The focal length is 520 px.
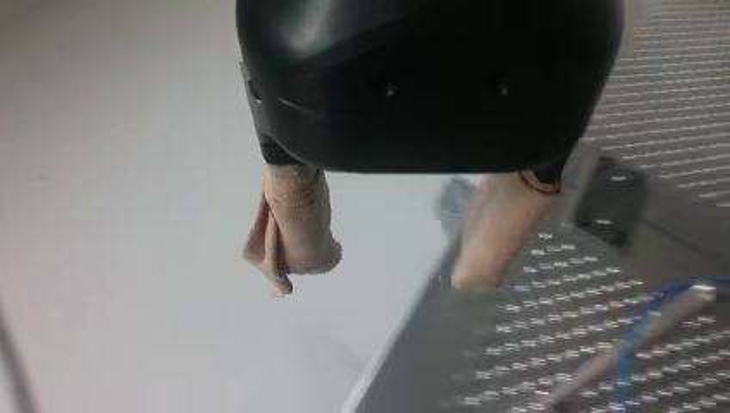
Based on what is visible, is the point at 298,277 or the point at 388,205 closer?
the point at 298,277

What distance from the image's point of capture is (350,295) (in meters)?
0.377

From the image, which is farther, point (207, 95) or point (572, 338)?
point (207, 95)

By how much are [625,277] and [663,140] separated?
0.630 feet

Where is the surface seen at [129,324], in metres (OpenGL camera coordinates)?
(-0.156, -0.066, -0.339)

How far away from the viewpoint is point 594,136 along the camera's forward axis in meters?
0.519

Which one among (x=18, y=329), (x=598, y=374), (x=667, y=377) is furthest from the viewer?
(x=667, y=377)

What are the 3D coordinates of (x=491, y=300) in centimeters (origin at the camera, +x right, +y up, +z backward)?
(9.0, -5.8, -39.3)

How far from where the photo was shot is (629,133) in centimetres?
53.2

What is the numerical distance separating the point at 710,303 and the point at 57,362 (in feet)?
1.161

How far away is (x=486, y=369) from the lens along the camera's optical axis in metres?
0.360

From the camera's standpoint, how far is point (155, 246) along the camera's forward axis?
376 mm

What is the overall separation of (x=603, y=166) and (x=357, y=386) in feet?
1.039

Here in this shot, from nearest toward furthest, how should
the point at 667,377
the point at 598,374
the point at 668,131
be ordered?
1. the point at 598,374
2. the point at 667,377
3. the point at 668,131

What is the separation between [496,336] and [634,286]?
5.24 inches

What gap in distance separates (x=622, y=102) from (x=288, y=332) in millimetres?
434

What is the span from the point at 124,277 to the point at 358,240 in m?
0.167

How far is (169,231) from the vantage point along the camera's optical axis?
1.266 feet

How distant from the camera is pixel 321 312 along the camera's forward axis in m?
0.365

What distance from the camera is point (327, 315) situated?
1.196 ft

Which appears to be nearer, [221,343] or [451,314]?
[221,343]

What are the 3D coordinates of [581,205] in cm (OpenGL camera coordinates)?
(18.3, 1.5, -45.8)

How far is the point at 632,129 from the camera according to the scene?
537mm
